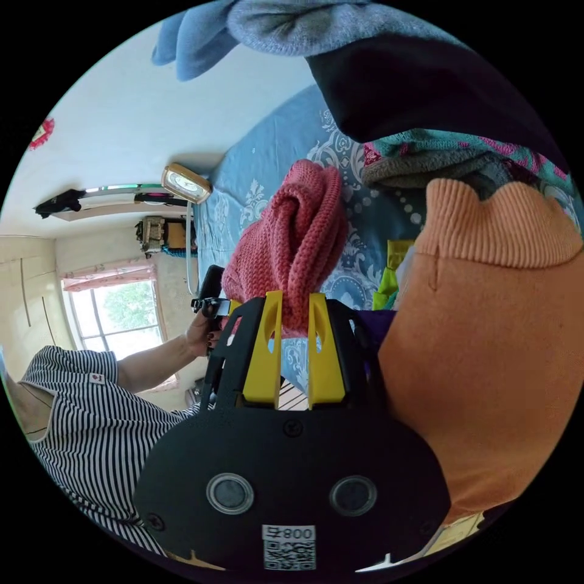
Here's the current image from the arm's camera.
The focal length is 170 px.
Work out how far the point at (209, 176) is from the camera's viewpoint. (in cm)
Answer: Roughly 104.6 cm from the viewpoint.
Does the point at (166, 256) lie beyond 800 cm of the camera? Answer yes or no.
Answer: no
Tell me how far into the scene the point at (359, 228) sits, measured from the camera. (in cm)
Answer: 33.7 cm, roughly.
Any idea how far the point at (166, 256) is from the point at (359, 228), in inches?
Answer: I get 159.2 in.
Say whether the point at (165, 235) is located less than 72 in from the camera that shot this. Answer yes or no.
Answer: no
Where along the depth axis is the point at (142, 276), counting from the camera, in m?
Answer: That's 2.699 m.
